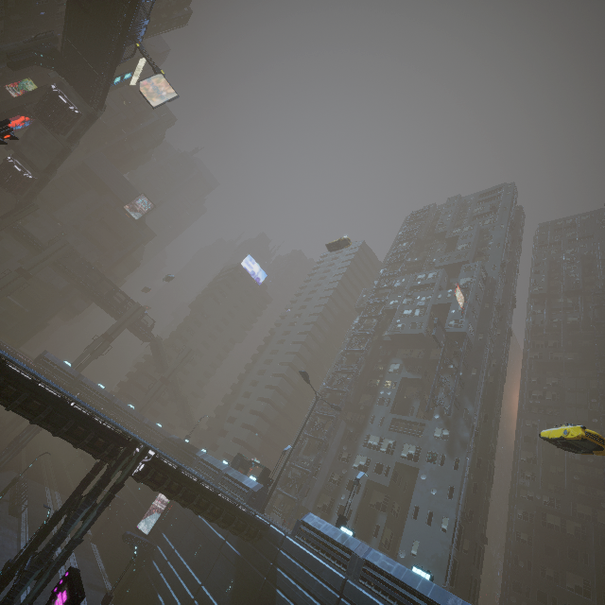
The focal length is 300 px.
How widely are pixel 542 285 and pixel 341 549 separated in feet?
247

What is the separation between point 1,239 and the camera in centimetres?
6191

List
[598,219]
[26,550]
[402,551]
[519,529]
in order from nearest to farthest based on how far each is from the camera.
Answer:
[26,550] → [402,551] → [519,529] → [598,219]

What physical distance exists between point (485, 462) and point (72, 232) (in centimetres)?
8686

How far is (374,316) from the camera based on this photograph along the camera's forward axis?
56062 mm

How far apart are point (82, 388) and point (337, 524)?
41.5m

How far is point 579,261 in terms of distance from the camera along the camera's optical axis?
69.0m

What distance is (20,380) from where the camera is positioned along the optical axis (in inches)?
615

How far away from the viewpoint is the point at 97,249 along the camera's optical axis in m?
67.2

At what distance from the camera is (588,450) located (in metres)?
16.9

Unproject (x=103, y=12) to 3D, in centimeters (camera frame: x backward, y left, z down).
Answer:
(-2798, 1841, -2680)

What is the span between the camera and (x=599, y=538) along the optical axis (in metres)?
39.6

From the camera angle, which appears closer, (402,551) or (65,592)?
(65,592)

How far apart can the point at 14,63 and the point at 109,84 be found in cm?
876

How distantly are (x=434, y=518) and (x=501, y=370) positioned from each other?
2479 centimetres

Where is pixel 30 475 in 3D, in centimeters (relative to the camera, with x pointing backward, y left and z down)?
(-4494, 4037, 2563)

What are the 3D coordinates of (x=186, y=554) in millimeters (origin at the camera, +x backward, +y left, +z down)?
(-27766, 10629, 23124)

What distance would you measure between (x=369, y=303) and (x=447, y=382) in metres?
22.8

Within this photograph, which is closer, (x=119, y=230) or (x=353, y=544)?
(x=353, y=544)

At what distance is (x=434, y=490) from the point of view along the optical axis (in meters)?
32.3

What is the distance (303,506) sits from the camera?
38281 millimetres

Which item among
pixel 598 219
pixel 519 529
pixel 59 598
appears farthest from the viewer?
pixel 598 219

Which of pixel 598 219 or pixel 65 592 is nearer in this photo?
pixel 65 592
